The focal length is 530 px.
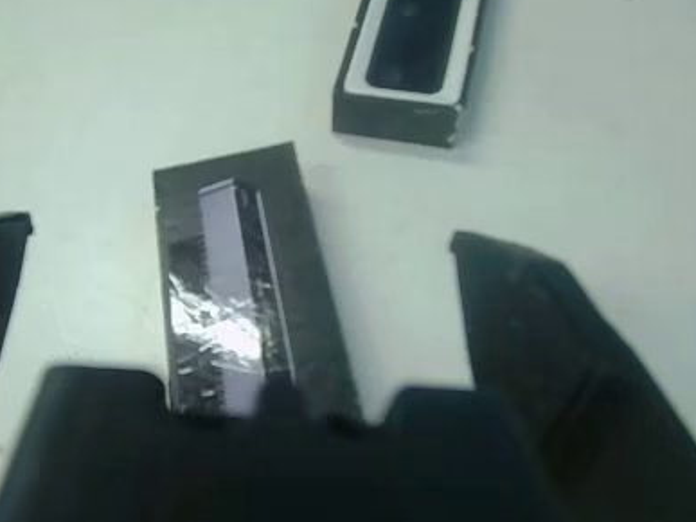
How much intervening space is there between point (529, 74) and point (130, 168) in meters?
0.17

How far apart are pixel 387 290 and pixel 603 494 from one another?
0.409 ft

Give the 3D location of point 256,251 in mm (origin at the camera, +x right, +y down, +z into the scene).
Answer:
(-30, -3, 175)

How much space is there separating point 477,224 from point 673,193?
0.226ft

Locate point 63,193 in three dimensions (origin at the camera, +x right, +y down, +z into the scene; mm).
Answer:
(-124, -30, 216)

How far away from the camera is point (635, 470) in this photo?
0.07 m

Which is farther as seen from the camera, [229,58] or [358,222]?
[229,58]

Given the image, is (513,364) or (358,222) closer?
(513,364)

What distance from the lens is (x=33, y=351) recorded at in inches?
7.18

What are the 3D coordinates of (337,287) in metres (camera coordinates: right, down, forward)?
(-0.004, 0.010, 0.197)

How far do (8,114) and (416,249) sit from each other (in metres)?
0.21

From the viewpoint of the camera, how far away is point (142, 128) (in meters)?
0.23

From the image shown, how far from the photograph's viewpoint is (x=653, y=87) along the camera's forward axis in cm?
23.9

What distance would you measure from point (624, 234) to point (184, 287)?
155 mm

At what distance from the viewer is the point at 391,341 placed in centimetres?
18.8

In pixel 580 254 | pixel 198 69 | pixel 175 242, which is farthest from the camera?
pixel 198 69

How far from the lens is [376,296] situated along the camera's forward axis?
7.71 inches

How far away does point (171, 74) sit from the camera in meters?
0.25

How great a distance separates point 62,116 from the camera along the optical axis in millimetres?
237

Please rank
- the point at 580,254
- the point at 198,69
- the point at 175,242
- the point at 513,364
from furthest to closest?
1. the point at 198,69
2. the point at 580,254
3. the point at 175,242
4. the point at 513,364

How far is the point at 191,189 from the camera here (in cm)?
18.6

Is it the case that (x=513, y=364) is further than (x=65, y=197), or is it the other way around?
(x=65, y=197)

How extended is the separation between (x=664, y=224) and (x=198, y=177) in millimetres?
165
